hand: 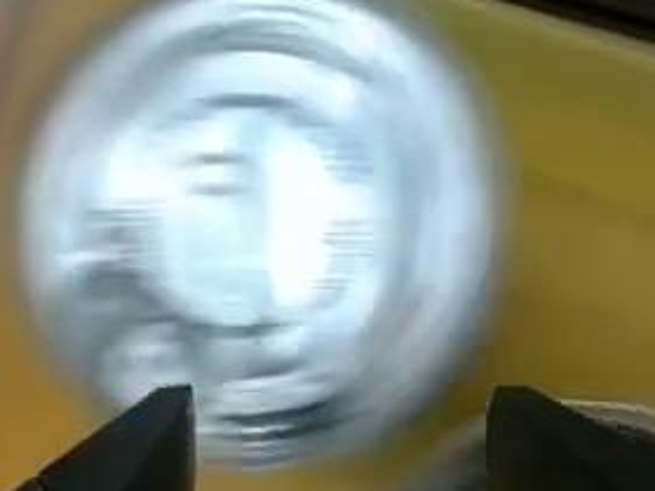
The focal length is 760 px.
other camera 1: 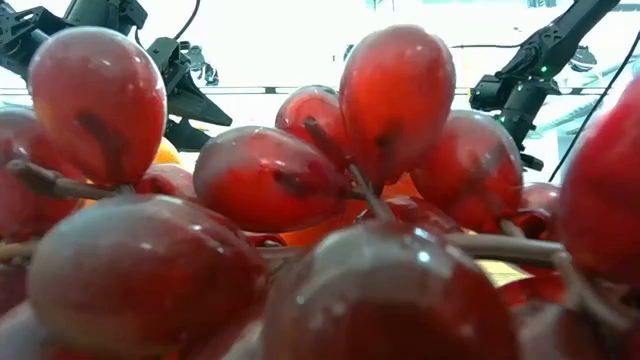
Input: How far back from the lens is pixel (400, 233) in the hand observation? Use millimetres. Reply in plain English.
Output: 119mm, roughly.
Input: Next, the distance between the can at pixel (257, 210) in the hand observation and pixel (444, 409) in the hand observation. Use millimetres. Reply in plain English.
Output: Straight line: 89mm.
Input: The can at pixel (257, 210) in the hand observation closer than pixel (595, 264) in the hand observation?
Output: Yes
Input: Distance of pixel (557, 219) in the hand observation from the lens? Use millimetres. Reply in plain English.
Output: I'd say 185mm.
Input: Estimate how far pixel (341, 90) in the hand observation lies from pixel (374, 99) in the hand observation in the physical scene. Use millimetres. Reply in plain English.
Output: Approximately 5mm.
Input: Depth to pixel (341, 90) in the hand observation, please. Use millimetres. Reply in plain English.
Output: Pixel (341, 90) in the hand observation sits about 118mm away.
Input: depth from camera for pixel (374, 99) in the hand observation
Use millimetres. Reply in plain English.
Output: Maybe 119mm.
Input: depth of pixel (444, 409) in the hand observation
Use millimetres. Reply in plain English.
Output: It's 184mm away.
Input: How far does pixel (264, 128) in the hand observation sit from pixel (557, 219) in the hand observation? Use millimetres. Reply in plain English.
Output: About 94mm.
